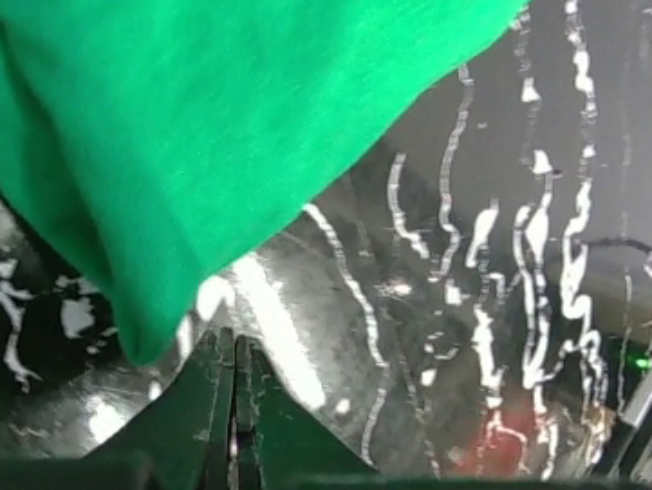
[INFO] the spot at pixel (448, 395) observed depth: 10.6 in
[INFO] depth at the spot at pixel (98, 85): 4.1 in
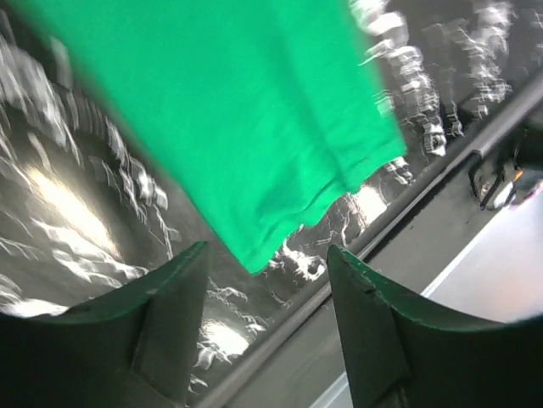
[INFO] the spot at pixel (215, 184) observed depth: 10.8 in
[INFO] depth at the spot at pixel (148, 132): 9.5 in
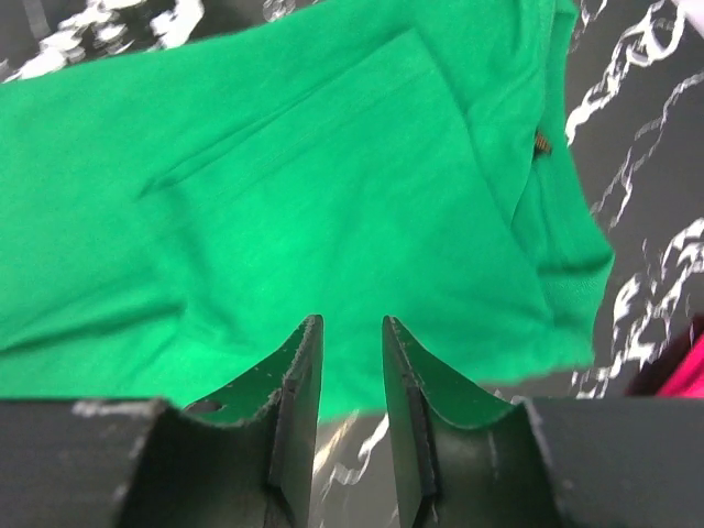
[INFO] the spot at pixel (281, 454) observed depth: 2.7 in
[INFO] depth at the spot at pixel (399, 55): 8.6 in
